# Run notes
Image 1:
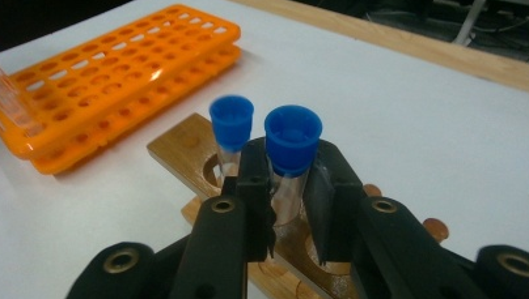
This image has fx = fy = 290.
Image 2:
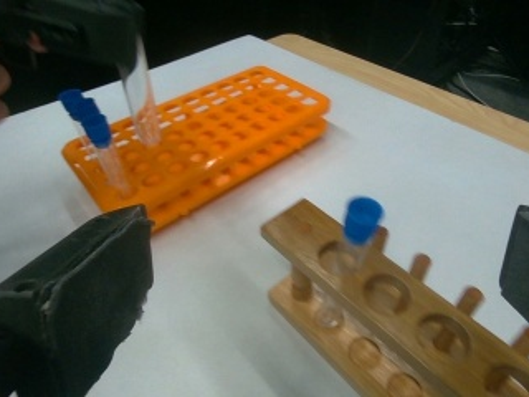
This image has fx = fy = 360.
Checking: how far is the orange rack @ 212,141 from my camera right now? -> around 33.5 cm
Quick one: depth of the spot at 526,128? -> around 42.5 cm
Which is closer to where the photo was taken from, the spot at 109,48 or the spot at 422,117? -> the spot at 109,48
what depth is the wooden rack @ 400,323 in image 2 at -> around 15.6 cm
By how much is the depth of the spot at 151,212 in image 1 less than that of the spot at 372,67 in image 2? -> 34.9 cm
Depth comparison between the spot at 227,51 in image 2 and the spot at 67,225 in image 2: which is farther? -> the spot at 227,51 in image 2
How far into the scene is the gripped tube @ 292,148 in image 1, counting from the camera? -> around 6.6 cm
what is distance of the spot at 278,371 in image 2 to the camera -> around 22.9 cm
